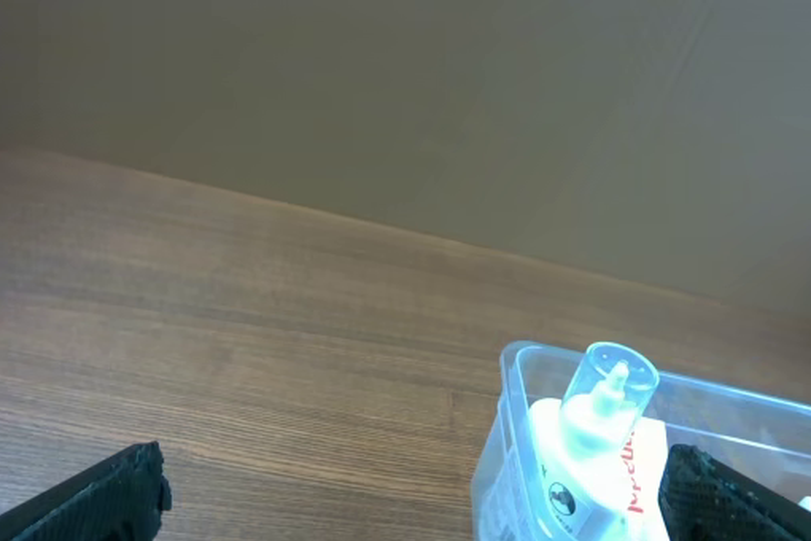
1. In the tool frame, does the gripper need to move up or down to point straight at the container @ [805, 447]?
Down.
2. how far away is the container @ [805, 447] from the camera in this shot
~0.307 m.
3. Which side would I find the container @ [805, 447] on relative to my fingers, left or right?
Right.
